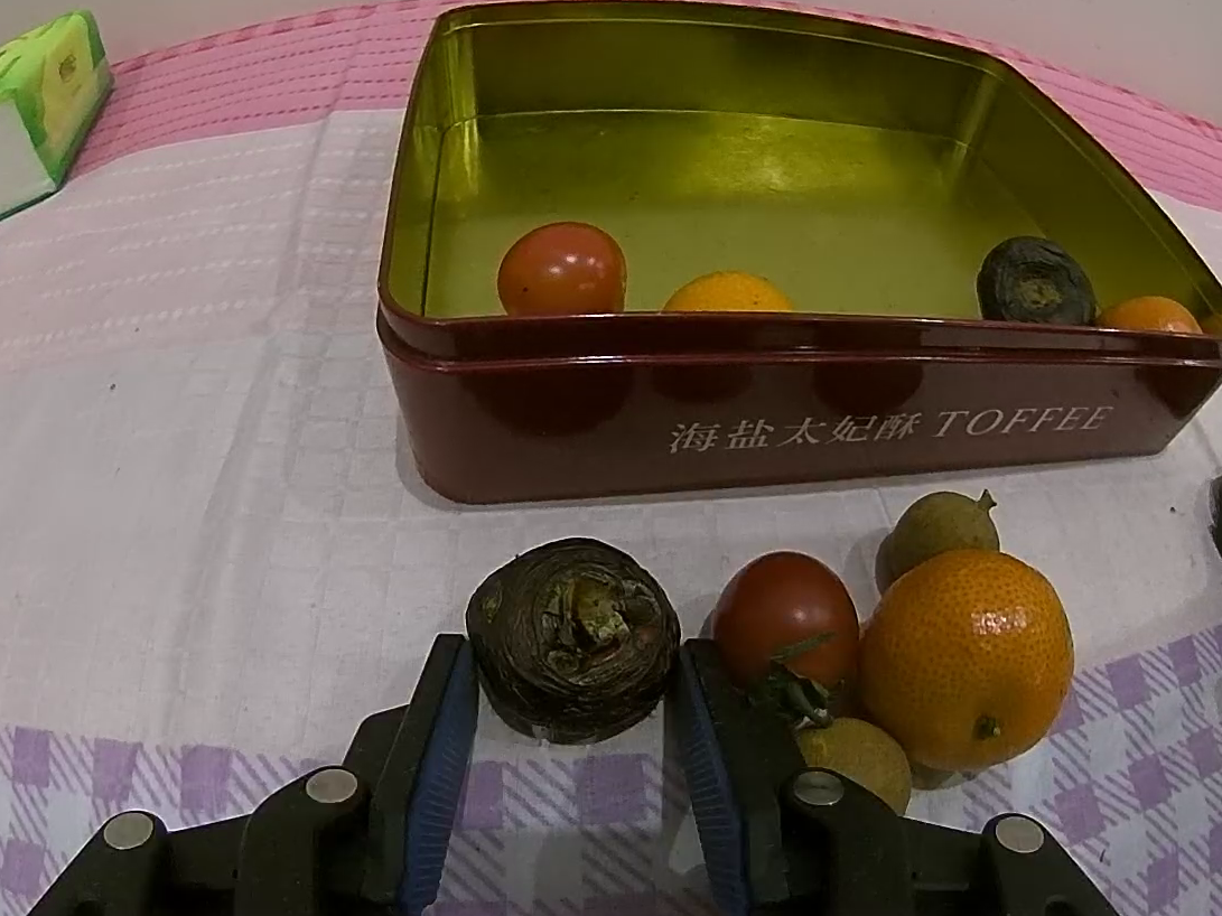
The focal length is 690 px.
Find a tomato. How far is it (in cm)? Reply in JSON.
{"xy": [565, 267], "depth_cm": 15.2}
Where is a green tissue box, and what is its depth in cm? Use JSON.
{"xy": [36, 130], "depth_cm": 20.9}
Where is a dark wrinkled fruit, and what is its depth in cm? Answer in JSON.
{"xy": [1031, 282], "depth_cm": 16.0}
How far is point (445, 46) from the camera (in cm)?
20.6
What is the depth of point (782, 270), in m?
0.19
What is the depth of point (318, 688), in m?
0.12
